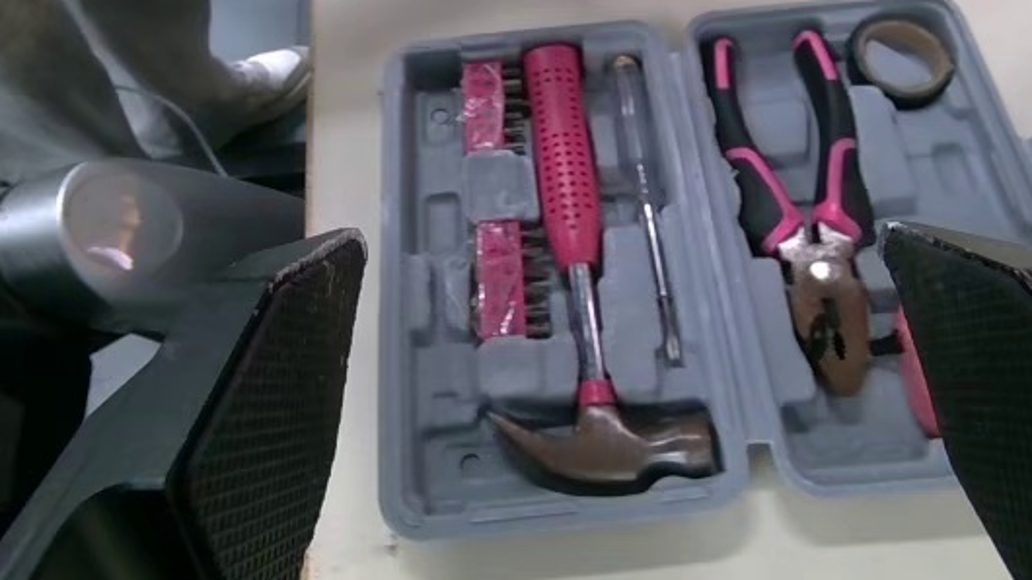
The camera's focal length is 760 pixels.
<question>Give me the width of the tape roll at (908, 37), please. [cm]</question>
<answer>Roughly 4.4 cm.</answer>
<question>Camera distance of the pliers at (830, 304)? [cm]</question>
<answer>Maybe 26.9 cm.</answer>
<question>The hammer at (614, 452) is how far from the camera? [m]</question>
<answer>About 0.249 m.</answer>
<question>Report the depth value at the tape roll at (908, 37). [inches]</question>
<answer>Close to 12.8 in.</answer>
